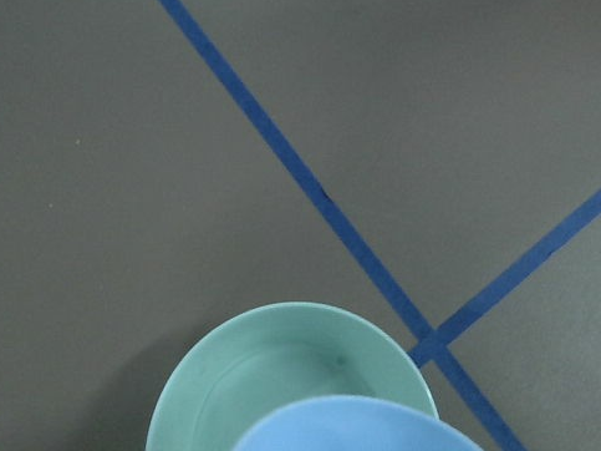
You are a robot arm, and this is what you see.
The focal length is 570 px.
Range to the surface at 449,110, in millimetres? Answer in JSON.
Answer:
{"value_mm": 332}
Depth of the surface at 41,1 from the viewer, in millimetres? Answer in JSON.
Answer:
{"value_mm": 332}
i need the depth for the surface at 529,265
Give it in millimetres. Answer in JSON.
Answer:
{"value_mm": 309}
